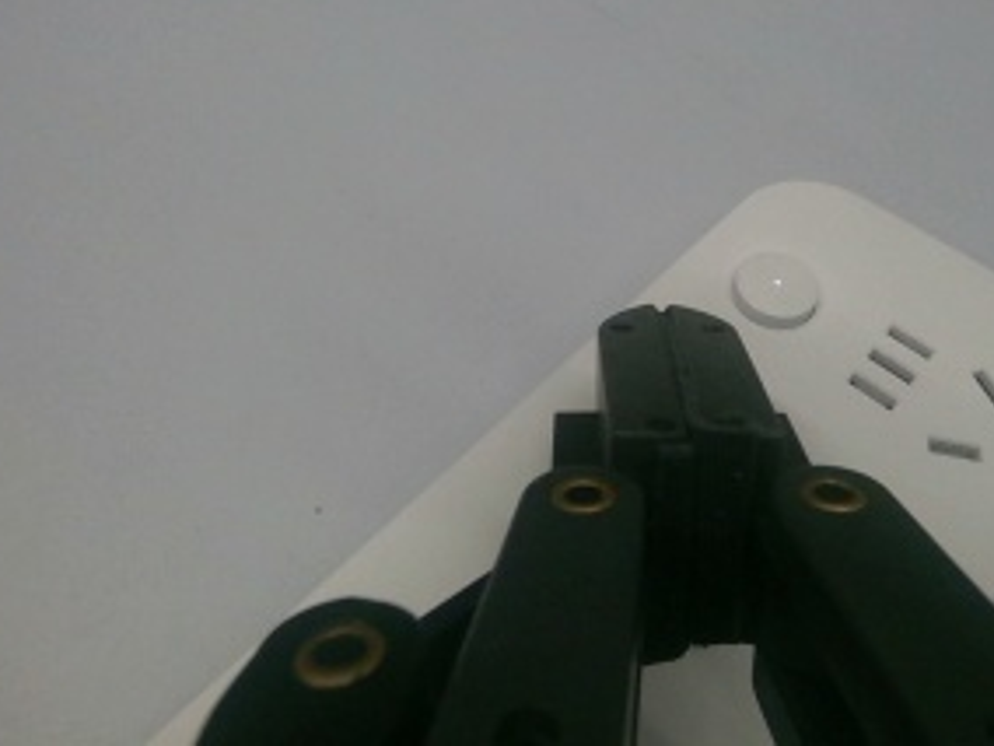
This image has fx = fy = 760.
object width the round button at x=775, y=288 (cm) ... 1.5
